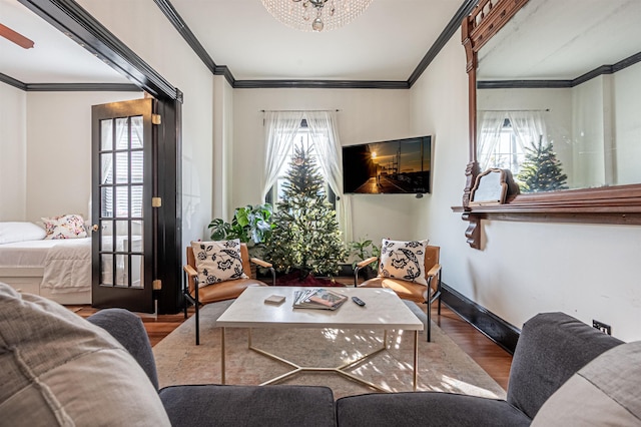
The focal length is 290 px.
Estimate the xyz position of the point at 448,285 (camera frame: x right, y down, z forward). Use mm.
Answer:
(1499, 840, 3387)

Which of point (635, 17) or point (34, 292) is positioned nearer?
point (635, 17)

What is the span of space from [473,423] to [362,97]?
4.49 m

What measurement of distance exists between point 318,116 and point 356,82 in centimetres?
80

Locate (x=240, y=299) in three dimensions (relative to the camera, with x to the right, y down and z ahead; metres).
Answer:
(-0.61, 0.65, 2.19)

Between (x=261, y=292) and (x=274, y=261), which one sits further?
(x=274, y=261)

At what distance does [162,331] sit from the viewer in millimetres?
2729

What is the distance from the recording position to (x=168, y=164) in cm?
309

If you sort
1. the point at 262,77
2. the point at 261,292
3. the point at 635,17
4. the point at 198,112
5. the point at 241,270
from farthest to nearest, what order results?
1. the point at 262,77
2. the point at 198,112
3. the point at 241,270
4. the point at 261,292
5. the point at 635,17

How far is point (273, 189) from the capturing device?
187 inches

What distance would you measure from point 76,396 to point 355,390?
1668 millimetres

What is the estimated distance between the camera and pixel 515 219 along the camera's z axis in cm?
222

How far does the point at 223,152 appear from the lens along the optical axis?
4.26 m

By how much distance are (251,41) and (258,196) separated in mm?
2153

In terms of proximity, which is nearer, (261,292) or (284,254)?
(261,292)

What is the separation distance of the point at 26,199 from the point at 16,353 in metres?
5.85

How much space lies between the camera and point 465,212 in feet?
9.32

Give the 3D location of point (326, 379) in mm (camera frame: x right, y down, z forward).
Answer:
(37, 1112, 1937)

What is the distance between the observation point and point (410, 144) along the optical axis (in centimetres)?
391

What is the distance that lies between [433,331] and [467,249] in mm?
907

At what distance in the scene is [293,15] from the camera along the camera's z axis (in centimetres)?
237

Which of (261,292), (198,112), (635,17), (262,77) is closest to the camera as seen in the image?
(635,17)

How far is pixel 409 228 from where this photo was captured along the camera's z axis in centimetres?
469
